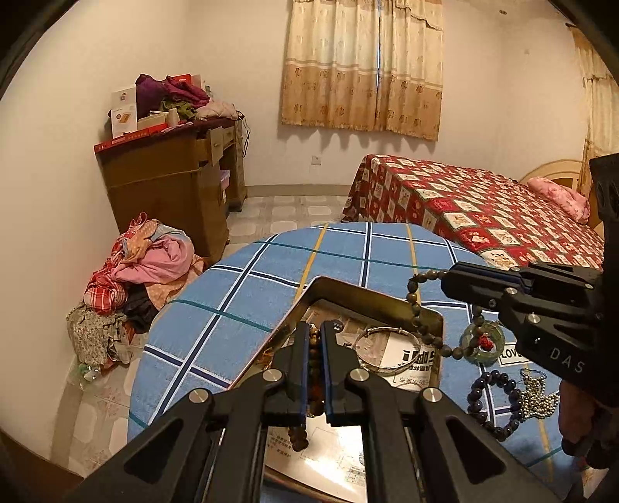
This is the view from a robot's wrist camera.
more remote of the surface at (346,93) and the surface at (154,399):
The surface at (346,93).
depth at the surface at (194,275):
101.5 centimetres.
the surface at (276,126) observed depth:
179.9 centimetres.
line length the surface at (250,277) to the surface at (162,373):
16.8 centimetres.
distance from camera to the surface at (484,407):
16.4 centimetres.
